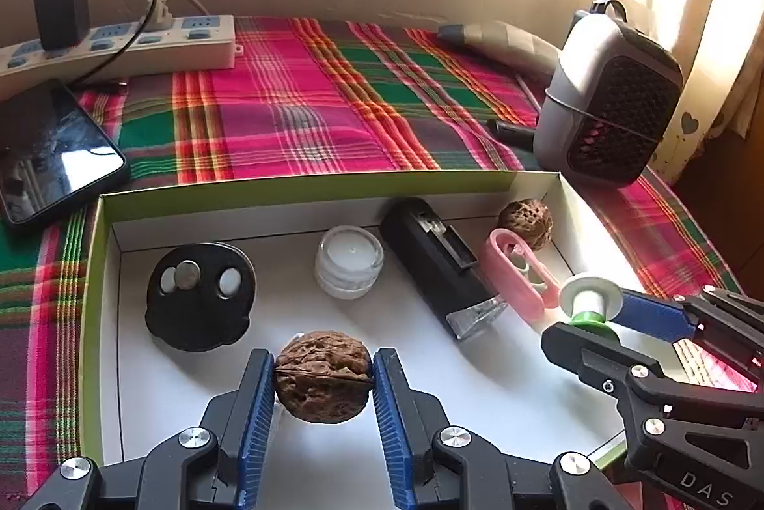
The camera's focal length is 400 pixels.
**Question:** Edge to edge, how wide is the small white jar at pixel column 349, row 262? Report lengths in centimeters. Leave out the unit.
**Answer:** 2.7

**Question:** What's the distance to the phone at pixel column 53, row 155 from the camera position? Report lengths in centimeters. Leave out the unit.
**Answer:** 19.0

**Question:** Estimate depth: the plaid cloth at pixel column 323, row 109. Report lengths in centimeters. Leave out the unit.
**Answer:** 26.5

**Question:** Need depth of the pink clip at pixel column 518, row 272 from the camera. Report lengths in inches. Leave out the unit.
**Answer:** 6.8

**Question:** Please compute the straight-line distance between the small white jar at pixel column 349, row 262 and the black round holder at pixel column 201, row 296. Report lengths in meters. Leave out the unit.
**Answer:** 0.060

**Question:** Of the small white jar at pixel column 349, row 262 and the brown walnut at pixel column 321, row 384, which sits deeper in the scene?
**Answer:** small white jar

